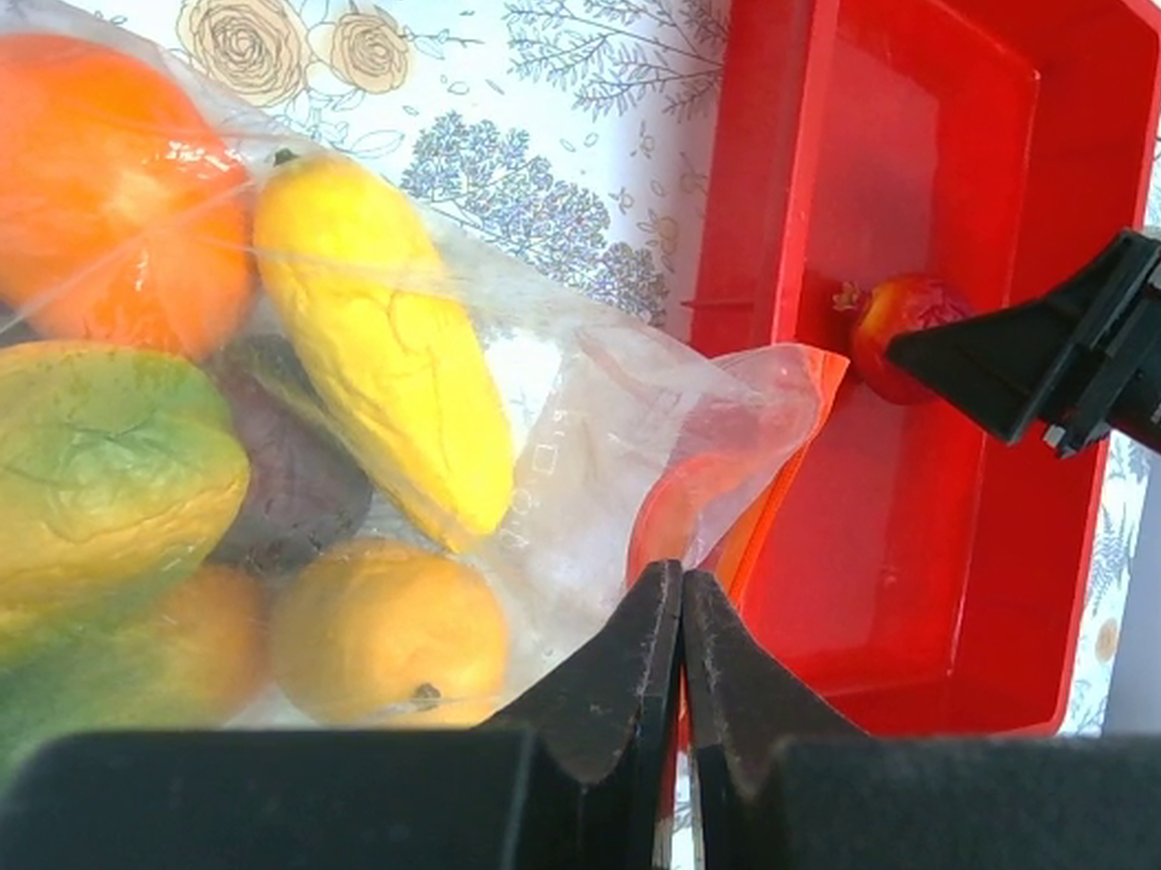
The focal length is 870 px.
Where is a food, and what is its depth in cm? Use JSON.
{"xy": [124, 221], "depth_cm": 20.3}
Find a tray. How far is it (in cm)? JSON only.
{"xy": [941, 111], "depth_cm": 49.5}
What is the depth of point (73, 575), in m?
0.18
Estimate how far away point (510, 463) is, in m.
0.27
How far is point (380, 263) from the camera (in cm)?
23.0
